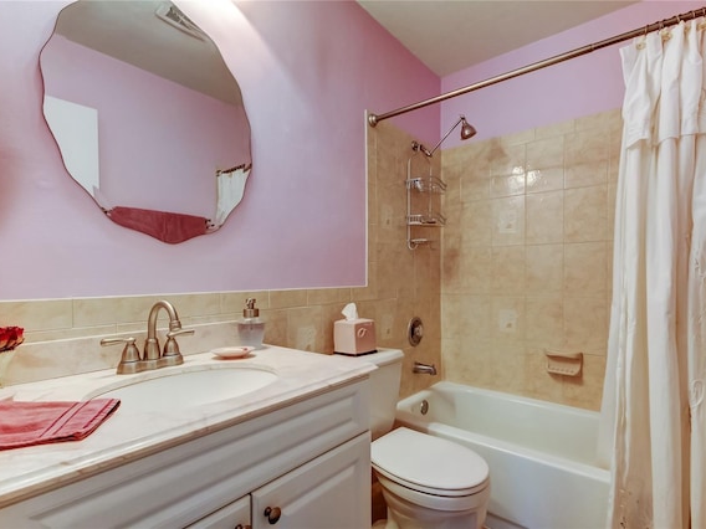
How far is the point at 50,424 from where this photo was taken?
55 cm

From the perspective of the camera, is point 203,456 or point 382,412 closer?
point 203,456

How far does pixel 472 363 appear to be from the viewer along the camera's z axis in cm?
224

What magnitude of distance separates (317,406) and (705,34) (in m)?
1.71

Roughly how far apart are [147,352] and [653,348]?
1.52 meters

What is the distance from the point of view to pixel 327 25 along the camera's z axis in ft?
5.31

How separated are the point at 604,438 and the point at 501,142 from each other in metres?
1.61

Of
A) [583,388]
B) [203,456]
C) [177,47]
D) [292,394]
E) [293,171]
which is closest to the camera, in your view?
[203,456]

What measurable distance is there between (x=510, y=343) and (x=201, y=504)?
1918 millimetres

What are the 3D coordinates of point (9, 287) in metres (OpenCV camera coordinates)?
(-0.76, 0.05, 0.82)

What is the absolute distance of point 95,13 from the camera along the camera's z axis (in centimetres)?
97

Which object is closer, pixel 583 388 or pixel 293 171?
pixel 293 171

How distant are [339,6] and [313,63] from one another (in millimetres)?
385

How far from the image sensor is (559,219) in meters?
1.93

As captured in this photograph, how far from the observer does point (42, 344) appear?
0.84 metres

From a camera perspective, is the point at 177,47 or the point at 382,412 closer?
the point at 177,47

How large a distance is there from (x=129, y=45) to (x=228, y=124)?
327mm

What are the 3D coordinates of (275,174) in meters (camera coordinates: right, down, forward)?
(-0.30, -0.35, 1.39)

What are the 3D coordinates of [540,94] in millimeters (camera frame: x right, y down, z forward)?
(1058, -958, 2009)

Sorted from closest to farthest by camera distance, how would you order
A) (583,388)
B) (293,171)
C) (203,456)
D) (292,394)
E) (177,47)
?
(203,456), (292,394), (177,47), (293,171), (583,388)

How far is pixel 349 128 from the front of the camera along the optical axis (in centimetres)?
172

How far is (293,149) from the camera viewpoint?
4.79 feet

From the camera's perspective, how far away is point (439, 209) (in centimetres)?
236
